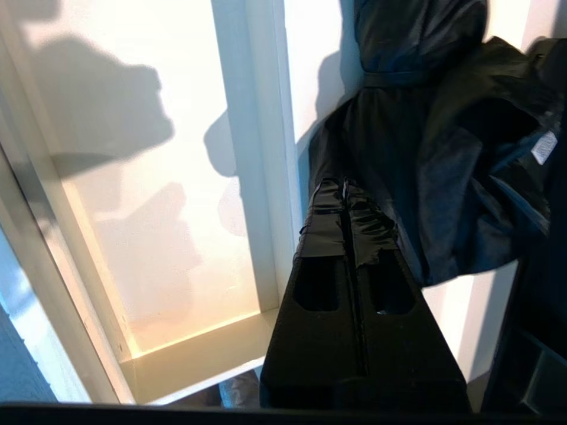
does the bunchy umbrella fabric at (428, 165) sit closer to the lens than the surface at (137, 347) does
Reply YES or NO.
YES.
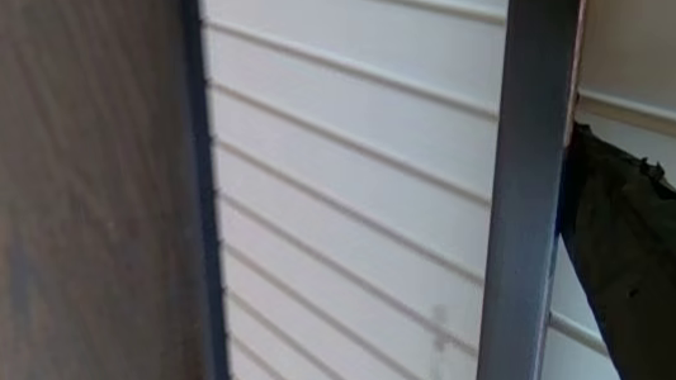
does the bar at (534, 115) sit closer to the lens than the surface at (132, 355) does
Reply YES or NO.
YES.
